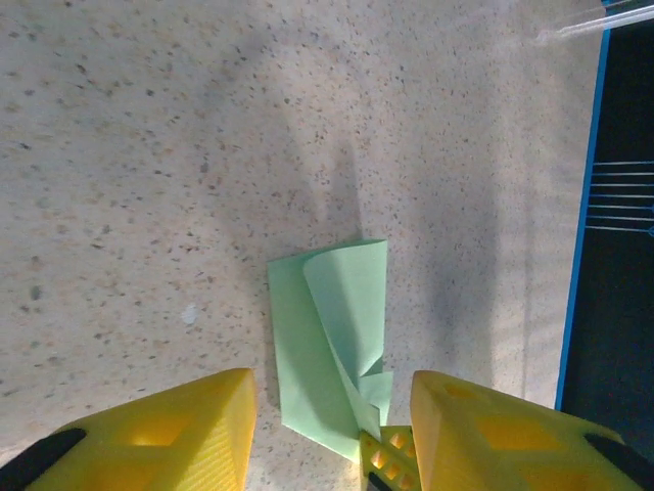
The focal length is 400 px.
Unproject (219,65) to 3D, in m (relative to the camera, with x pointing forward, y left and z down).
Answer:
(0.189, 0.052, -0.086)

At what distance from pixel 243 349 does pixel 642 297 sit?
2.304ft

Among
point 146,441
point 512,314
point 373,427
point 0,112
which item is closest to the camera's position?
point 146,441

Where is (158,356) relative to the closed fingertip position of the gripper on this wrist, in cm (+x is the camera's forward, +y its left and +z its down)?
(9.1, 7.9, 1.8)

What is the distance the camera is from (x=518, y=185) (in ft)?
1.488

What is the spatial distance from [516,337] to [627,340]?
0.301 metres

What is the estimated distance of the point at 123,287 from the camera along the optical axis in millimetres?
170

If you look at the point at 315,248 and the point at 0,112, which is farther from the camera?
the point at 315,248

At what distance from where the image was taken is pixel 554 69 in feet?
1.619

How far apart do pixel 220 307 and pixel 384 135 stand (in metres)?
0.163

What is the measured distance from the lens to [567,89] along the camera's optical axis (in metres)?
0.537

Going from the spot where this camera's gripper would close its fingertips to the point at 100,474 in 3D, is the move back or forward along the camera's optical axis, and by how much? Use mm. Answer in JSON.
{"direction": "back", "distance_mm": 34}

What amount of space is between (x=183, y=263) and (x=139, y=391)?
61mm

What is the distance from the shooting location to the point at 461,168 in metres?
0.359

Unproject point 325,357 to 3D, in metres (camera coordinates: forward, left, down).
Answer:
(0.261, 0.001, 0.074)

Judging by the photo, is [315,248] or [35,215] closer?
[35,215]

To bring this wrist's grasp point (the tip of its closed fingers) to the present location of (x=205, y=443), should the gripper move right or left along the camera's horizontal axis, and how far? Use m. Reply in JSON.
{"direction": "left", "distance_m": 0.020}

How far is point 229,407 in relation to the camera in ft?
0.241

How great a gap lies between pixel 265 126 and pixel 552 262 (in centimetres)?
51.2

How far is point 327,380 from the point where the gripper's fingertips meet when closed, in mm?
181

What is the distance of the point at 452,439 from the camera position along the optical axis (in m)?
0.064

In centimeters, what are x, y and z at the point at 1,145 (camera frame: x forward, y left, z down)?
(13.7, 11.4, -3.5)

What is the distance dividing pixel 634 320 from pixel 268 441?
2.226 feet

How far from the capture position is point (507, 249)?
0.450m

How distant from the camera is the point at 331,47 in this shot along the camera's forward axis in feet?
0.776

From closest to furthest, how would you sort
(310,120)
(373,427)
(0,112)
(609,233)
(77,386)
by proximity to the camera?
1. (0,112)
2. (77,386)
3. (310,120)
4. (373,427)
5. (609,233)

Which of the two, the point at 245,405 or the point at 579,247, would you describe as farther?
the point at 579,247
